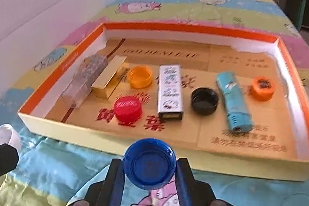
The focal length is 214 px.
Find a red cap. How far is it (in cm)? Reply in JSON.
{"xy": [128, 109], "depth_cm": 21.8}
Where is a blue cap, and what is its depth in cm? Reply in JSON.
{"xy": [149, 162], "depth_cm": 12.7}
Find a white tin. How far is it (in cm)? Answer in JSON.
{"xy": [169, 92], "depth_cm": 22.8}
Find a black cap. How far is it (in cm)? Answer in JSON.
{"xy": [204, 102], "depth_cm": 21.8}
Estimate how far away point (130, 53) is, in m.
0.319
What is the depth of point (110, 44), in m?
0.354
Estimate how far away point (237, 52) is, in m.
0.304
